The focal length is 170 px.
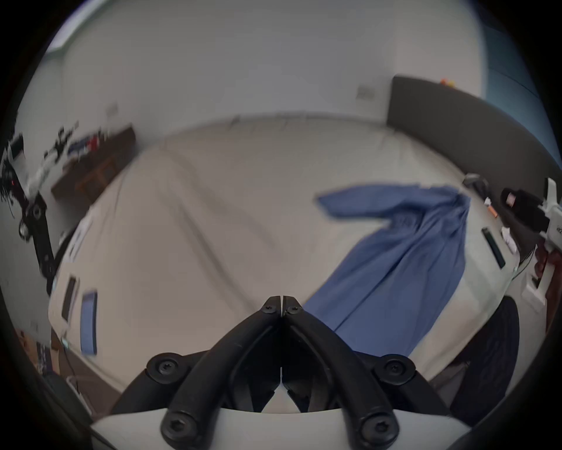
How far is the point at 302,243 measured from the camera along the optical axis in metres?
0.280

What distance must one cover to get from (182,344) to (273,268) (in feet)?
0.595

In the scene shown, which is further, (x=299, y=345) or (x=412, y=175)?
(x=412, y=175)

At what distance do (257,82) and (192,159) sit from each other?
87.3 cm

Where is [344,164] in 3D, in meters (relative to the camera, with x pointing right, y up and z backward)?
(0.193, 0.187, -0.462)

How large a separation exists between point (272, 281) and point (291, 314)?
0.156 m

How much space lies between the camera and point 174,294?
215 mm

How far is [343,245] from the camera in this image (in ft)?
0.899

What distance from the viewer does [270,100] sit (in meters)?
1.007

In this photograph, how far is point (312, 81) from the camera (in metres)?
0.900

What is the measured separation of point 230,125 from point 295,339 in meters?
1.010

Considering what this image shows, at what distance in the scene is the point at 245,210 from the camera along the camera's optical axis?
335mm

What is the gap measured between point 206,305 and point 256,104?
1306 mm

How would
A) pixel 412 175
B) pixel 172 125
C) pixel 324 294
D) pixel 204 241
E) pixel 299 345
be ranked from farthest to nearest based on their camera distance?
pixel 172 125, pixel 412 175, pixel 204 241, pixel 324 294, pixel 299 345

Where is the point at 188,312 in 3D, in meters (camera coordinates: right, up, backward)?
(-0.137, -0.127, -0.200)

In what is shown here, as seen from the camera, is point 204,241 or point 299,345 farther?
point 204,241

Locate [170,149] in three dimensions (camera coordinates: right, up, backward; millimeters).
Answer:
(-546, 373, -645)

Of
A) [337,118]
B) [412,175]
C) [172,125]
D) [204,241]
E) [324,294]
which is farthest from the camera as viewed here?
[172,125]

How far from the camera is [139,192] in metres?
0.413

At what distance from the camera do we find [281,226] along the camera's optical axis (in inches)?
11.99

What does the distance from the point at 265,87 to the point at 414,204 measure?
1.203 metres

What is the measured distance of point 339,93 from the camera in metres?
0.969
